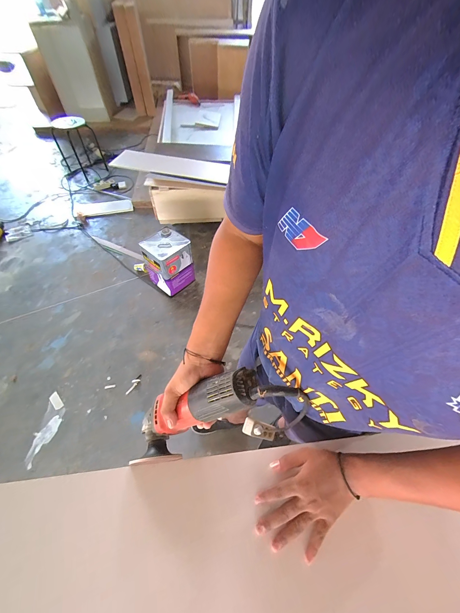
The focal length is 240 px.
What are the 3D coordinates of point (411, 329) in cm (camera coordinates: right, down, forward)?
(13.5, 1.7, 17.9)

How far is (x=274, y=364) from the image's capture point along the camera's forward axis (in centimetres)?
38.4

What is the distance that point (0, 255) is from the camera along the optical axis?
5.822ft

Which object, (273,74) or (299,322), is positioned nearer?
(273,74)

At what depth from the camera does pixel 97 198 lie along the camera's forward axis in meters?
2.354

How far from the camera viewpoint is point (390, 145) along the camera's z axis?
0.466ft

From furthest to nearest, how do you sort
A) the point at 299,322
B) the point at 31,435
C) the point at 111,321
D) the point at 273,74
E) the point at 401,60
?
the point at 111,321
the point at 31,435
the point at 299,322
the point at 273,74
the point at 401,60

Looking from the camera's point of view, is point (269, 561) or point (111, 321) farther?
point (111, 321)

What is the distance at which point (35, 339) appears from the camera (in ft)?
4.517

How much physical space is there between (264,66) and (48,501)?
1.999ft

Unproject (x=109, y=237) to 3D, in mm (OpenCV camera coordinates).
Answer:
(-982, -559, 1975)

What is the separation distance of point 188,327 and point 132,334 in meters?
0.341

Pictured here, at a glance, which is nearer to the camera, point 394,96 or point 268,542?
point 394,96

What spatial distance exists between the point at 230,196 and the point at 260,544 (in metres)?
0.504

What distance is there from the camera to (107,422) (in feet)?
3.702

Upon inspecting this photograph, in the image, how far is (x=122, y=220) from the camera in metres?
2.124

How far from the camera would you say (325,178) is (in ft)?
0.581

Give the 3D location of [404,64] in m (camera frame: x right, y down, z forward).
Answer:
(0.092, -0.127, 0.127)

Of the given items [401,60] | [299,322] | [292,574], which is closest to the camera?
[401,60]

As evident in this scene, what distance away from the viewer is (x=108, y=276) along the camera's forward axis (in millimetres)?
1712

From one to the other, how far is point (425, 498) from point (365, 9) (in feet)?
1.572

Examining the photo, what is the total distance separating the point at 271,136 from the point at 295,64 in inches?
1.66

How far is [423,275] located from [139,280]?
1.752 metres
